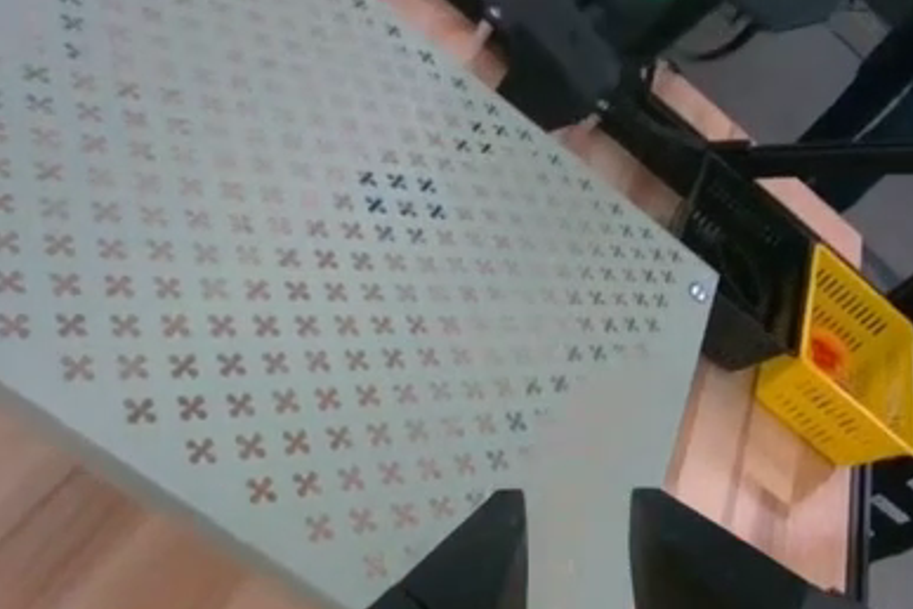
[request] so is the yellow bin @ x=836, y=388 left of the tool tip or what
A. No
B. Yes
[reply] A.
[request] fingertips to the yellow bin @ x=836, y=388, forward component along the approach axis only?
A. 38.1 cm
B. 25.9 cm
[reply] A.
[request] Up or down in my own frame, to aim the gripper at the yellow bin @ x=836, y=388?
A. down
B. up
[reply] A.
